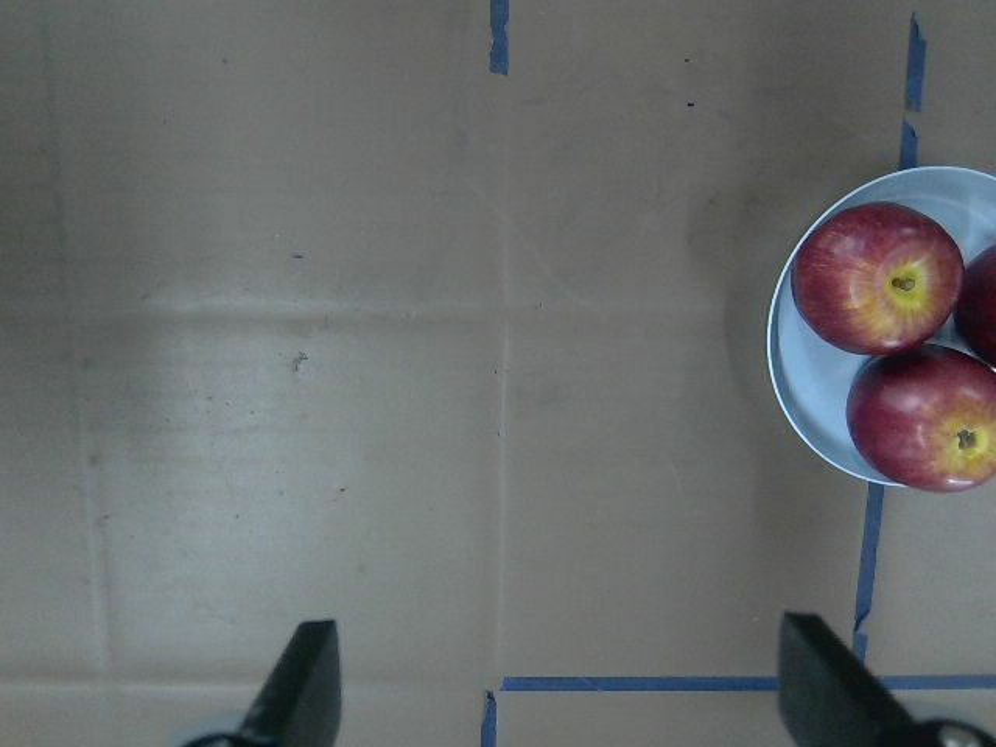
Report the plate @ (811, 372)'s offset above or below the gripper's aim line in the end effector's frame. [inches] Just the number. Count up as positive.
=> 1.4
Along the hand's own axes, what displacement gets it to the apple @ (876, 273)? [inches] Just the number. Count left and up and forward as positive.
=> (-6.7, 3.5, 7.9)
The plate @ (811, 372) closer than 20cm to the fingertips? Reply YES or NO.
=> NO
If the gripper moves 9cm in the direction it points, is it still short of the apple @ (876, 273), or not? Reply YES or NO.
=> YES
